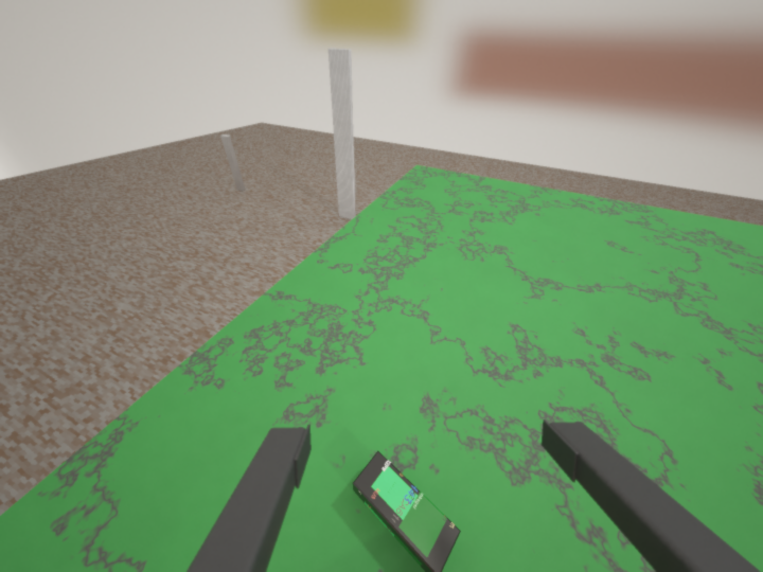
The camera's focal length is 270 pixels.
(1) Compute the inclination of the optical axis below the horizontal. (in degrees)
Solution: 41
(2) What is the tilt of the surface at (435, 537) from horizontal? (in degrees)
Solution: 0
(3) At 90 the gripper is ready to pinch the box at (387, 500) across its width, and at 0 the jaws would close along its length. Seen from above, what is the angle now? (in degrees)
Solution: 42
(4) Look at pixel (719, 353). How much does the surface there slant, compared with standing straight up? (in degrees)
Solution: 90
